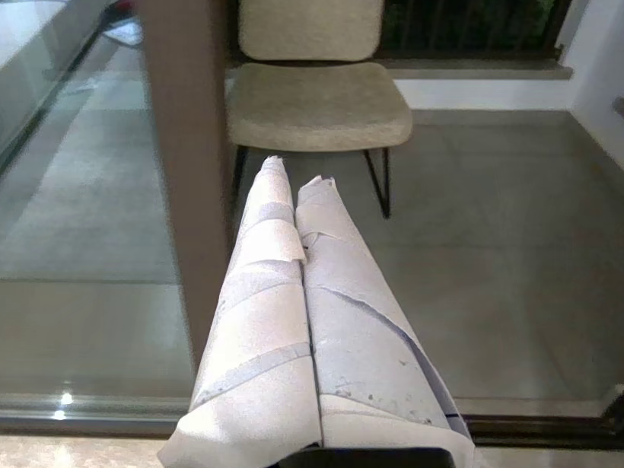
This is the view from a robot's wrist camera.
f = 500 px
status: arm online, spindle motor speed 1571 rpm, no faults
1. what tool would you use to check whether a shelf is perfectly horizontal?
a spirit level
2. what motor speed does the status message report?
the motor speed is reported as 1571 rpm.
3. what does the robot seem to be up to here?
maybe moving through a doorway, hard to tell
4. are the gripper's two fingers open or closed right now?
they look closed, or very nearly, with just a thin gap between them.
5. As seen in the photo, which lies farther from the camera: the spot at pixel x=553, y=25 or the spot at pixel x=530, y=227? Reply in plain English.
The spot at pixel x=553, y=25 is deeper.
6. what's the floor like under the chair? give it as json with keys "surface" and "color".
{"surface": "tile", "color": "grey"}
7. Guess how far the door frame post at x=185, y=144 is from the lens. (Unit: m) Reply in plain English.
Roughly 0.58 meters.
